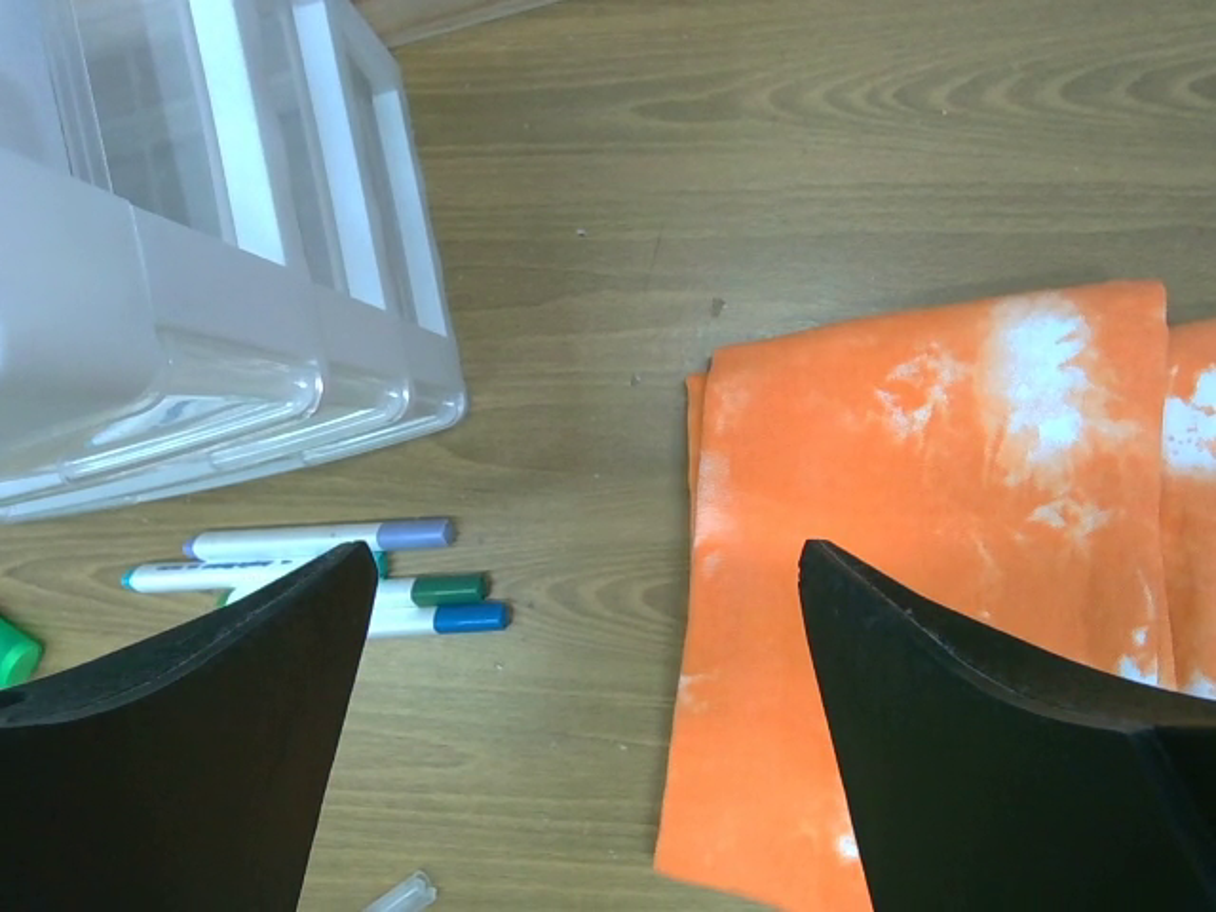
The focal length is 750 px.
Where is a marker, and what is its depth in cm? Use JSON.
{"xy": [399, 532], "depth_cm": 32.5}
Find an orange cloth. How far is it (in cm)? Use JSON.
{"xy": [969, 445], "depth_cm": 27.6}
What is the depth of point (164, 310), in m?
0.138
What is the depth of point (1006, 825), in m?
0.071
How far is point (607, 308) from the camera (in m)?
0.324
